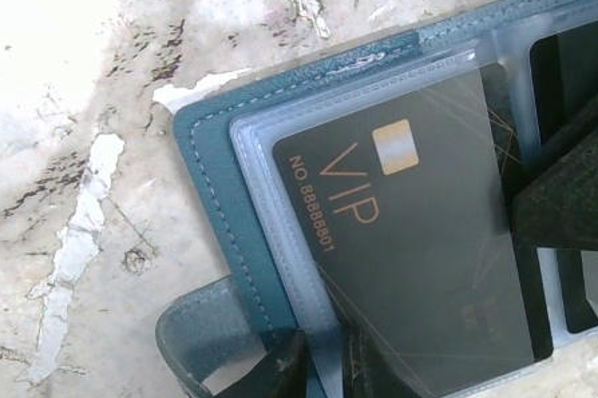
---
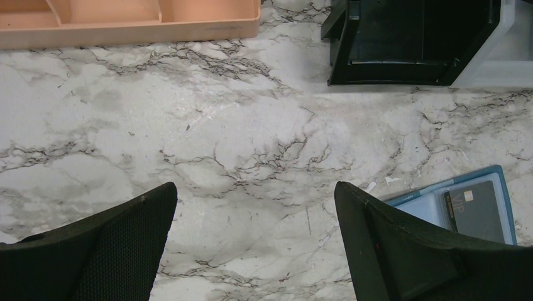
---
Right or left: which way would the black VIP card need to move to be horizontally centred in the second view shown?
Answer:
Left.
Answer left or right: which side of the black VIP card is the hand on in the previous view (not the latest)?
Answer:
Left.
